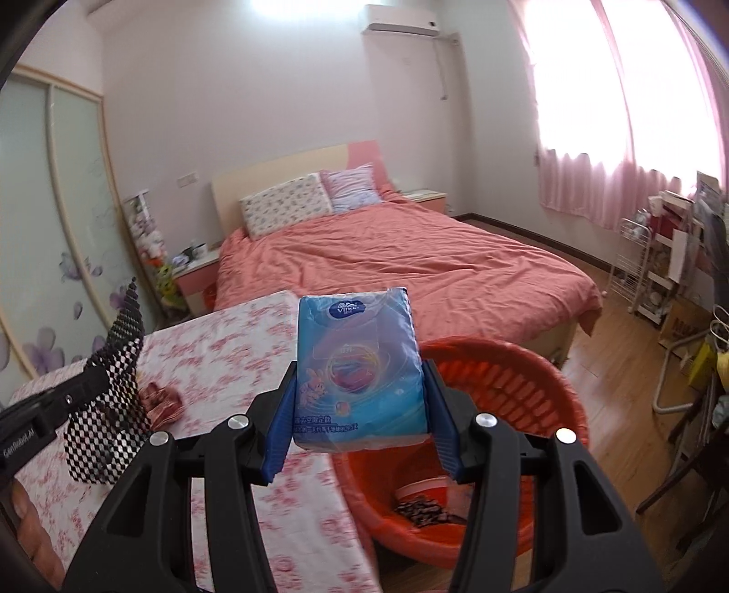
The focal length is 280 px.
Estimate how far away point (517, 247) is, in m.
1.129
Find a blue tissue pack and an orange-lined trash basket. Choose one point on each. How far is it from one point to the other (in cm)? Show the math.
Blue tissue pack: at (360, 367), depth: about 10.7 cm
Orange-lined trash basket: at (510, 382), depth: about 33.4 cm
Difference in the image plane: about 21.9 cm
Depth difference = 33.4 - 10.7 = 22.7 cm
Total distance = sqrt(difference in the image plane^2 + depth difference^2) = sqrt(21.9^2 + 22.7^2) = 31.5 cm
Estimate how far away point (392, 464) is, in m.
0.399
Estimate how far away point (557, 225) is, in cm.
200.5
